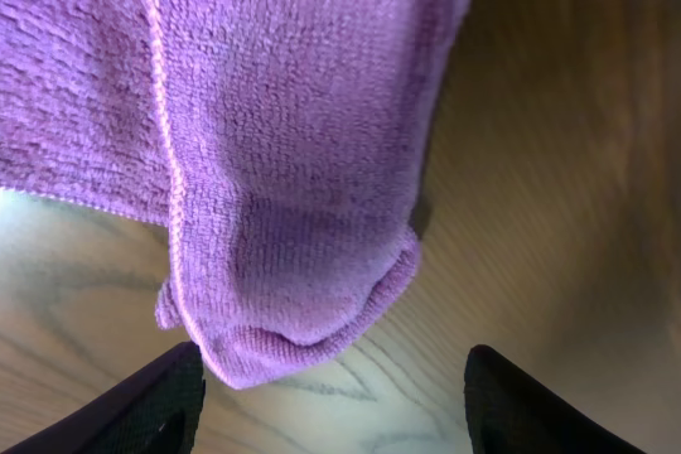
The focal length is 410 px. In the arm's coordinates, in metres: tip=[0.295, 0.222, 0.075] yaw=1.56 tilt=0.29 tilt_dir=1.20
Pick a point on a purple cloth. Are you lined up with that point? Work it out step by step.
Purple cloth: at (217, 119)
Going straight down, the gripper lands at: (283, 237)
Error right in the image ≈ -0.016 m
Error up in the image ≈ 0.042 m
Image right, in the arm's axes = (cos(yaw), sin(yaw)) = (cos(1.56), sin(1.56)) = (0.011, 1.000)
Image up, in the arm's axes = (-sin(yaw), cos(yaw)) = (-1.000, 0.011)
Move = error right × image right + error up × image up = -0.016 × (0.011, 1.000) + 0.042 × (-1.000, 0.011) = (-0.042, -0.016) m
Goal = tip + move = (0.295, 0.222) + (-0.042, -0.016) = (0.253, 0.206) m
Distance to move = √((-0.042)² + (-0.016)²) = 0.045 m
Lined up (within 0.02 m)? 0.045 ≥ 0.02, so no
